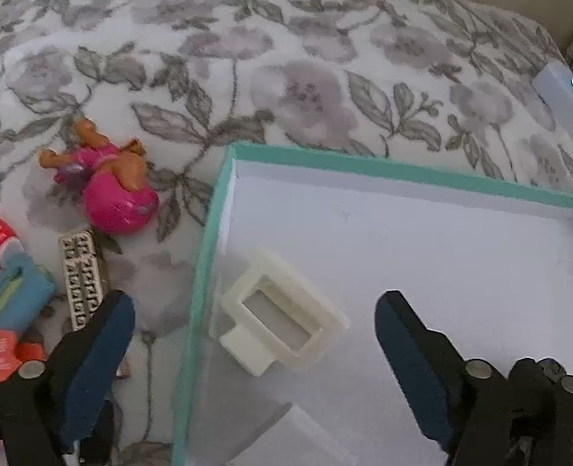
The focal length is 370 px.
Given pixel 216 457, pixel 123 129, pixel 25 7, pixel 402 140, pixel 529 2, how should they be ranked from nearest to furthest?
1. pixel 216 457
2. pixel 123 129
3. pixel 402 140
4. pixel 25 7
5. pixel 529 2

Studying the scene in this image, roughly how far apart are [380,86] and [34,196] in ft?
0.84

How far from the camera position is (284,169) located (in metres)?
0.20

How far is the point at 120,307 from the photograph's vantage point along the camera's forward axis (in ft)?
0.32

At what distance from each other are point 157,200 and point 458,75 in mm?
265

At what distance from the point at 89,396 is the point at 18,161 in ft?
0.68

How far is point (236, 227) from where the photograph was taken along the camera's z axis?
19.9cm

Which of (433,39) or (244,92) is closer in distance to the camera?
(244,92)

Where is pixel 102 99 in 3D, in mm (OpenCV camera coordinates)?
(-130, -94, 223)

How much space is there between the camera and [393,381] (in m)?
0.18

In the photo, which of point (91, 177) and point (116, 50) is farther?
point (116, 50)

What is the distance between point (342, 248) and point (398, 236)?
3.6cm

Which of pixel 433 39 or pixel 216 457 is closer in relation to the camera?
pixel 216 457

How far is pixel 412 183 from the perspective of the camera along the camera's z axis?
0.676 feet

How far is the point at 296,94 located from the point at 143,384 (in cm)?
20.5

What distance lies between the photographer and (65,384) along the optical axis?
6.6cm

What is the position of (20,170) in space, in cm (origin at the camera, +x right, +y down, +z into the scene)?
(-18.0, -3.9, 19.7)

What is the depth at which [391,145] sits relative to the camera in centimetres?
23.6

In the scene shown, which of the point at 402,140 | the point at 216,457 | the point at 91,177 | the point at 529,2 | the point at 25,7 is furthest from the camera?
the point at 529,2

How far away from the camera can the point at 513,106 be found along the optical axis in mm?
270

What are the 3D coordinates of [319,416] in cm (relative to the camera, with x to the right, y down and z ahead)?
(1.8, 9.3, 16.8)

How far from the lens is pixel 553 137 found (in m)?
0.27

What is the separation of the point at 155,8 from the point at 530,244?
0.36 m
